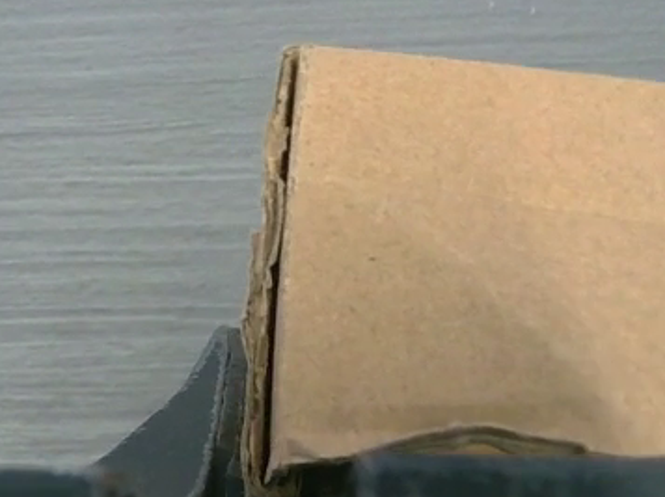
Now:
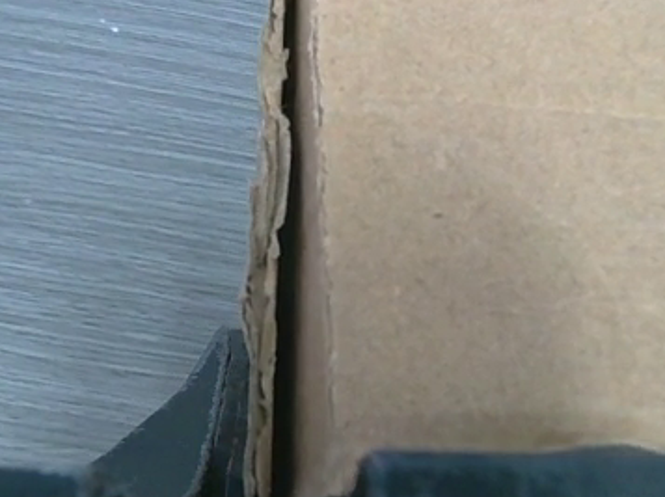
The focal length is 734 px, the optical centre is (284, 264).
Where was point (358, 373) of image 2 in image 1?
moved
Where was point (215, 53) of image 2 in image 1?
[57, 213]
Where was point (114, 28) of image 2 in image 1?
out of view
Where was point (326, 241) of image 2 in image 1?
moved
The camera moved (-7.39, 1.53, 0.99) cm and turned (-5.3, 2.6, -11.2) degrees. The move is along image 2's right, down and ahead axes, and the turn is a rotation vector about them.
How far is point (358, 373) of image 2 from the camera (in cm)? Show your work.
Same point in image 1: it moved, so can't triangulate
Depth by eye ≈ 6.8 cm
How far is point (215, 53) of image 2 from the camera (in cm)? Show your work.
Same point in image 1: (57, 213)
Lens distortion: small
Without the rotation = (57, 213) rotated by (5.3, -2.6, 11.2) degrees = (38, 95)
Disparity in x = 38 − 215 = -177 px
Pixels from centre = 38 − 284 = -246 px
Depth = (focal length × move right − pixels from centre × move ahead) / disparity = (734 × (-7.39) − (-246) × 0.99) / (-177) = (-5424.26 − (-243.54)) / (-177) = -5180.72 / (-177) = 29.3 cm
